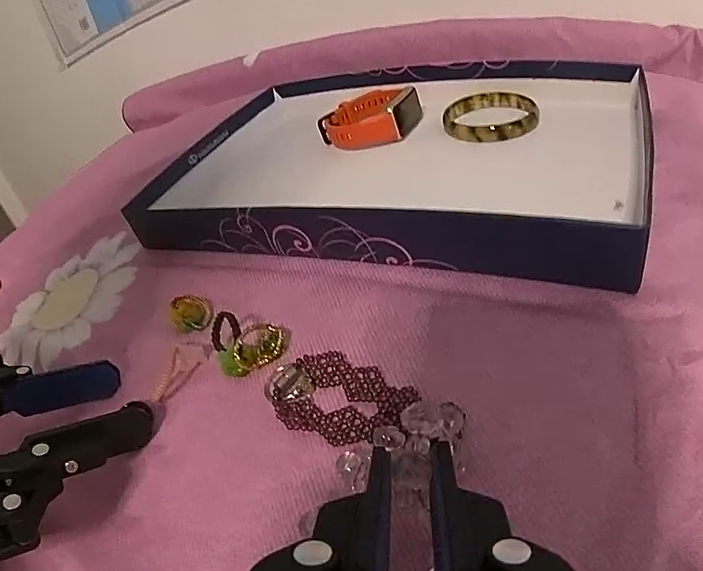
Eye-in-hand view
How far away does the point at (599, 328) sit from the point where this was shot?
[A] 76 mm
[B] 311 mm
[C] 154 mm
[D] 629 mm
[C]
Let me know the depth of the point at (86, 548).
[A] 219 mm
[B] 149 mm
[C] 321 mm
[B]
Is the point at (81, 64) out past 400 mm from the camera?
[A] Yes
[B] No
[A]
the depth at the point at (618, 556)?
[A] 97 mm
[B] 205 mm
[A]
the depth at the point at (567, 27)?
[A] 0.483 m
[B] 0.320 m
[B]
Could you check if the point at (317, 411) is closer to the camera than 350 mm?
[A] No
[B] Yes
[B]
